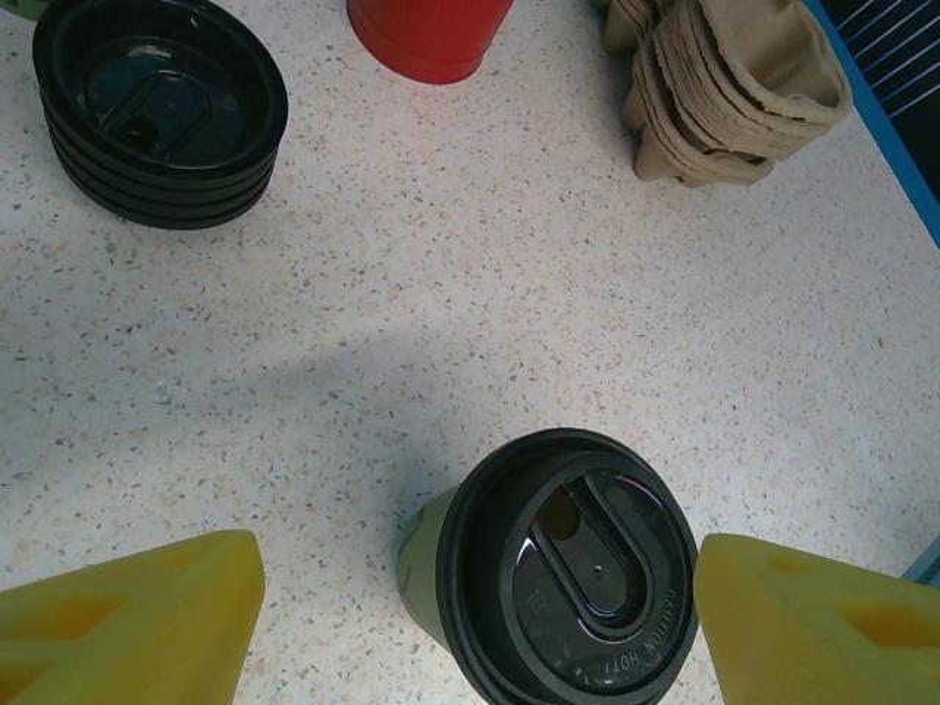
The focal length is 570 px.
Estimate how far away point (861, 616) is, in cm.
6.9
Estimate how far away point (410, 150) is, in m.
0.331
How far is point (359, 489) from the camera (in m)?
0.264
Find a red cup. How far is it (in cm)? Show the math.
Pixel: (429, 40)
Edge pixels: (362, 41), (491, 41)
Span in the image = 491 - 362 = 129 px
Real span ≈ 7.7 cm
Depth = focal length × real span / span in the image = 570 × 7.7 / 129 = 34.0 cm
